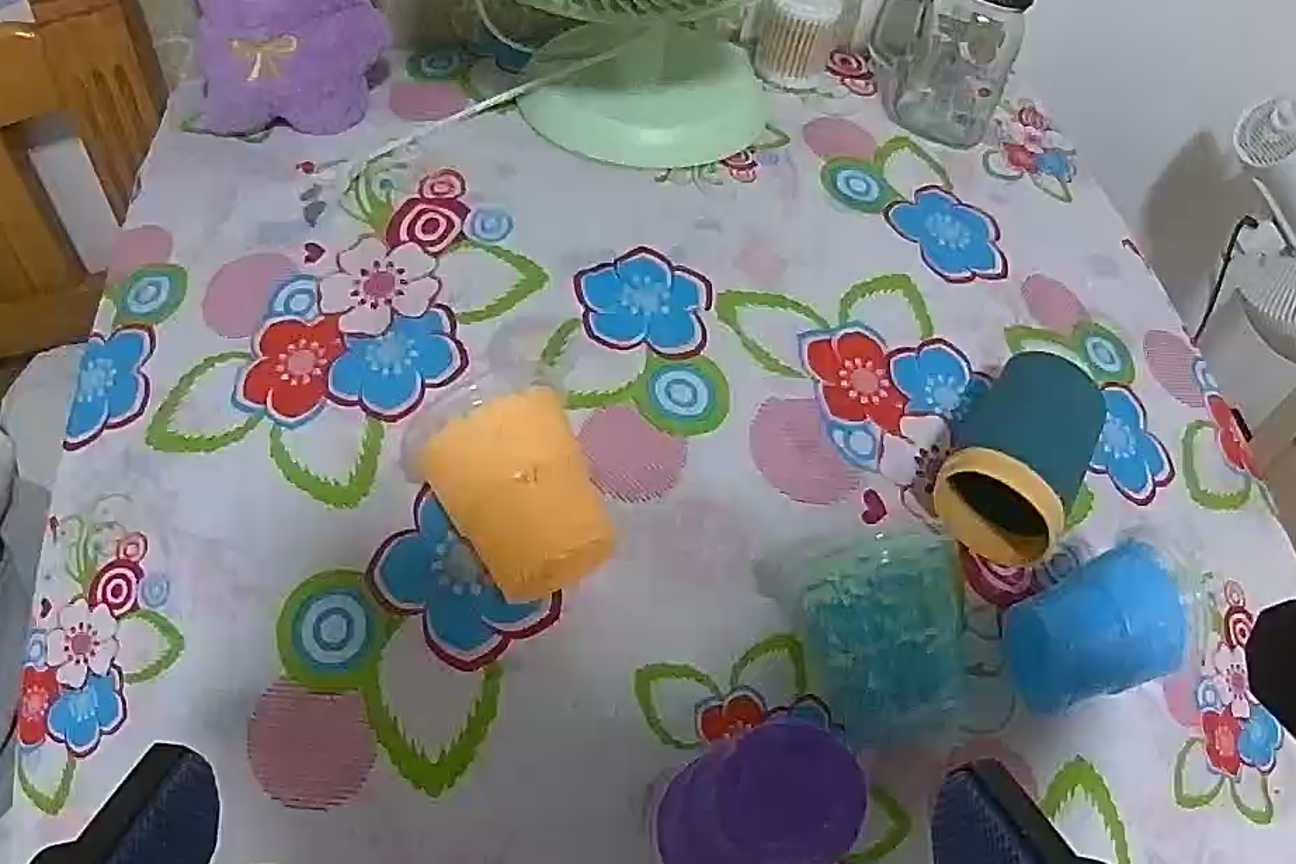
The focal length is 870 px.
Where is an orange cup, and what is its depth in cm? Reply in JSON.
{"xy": [493, 447], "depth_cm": 34.2}
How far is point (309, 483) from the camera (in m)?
0.41
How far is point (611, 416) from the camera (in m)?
0.43
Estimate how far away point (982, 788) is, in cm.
9.8
